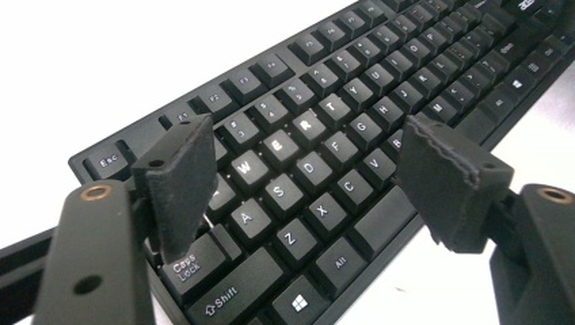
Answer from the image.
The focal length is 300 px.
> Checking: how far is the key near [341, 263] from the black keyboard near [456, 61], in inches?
6 inches.
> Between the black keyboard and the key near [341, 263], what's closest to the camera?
The key.
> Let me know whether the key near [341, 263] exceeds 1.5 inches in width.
No.
